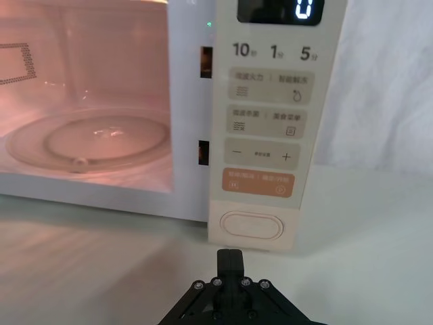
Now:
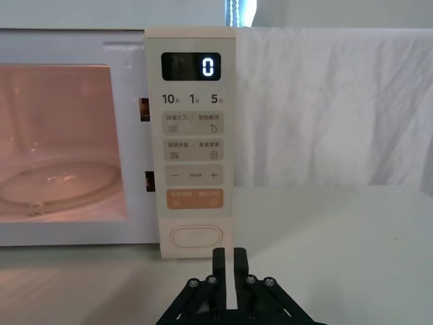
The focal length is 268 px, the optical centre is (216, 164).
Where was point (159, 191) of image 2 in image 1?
[214, 169]
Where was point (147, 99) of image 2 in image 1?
[210, 49]
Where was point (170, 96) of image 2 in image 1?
[244, 46]
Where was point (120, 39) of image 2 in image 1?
out of view
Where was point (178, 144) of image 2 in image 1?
[246, 112]
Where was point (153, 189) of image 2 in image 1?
[206, 163]
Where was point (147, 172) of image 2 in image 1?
[201, 142]
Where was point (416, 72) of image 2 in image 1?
out of view
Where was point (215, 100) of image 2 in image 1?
[306, 56]
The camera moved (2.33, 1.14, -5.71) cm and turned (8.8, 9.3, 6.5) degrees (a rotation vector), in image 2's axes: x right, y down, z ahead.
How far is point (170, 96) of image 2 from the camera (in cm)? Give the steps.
Match in image 1: (244, 46)
Lens distortion: small
Corrected for the turn = (244, 46) rotated by (-8.8, -9.3, -6.5) degrees = (189, 93)
Disparity in x = 189 − 170 = 19 px
Pixels from centre = 189 − 216 = -27 px
Depth = (focal length × move right − pixels from centre × move ahead) / disparity = (268 × 2.33 − (-27) × (-5.71)) / 19 = (624.44 − 154.17) / 19 = 470.27 / 19 = 24.8 cm
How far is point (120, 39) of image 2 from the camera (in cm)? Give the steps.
Match in image 1: out of view, so can't triangulate
Depth ≈ 22.6 cm
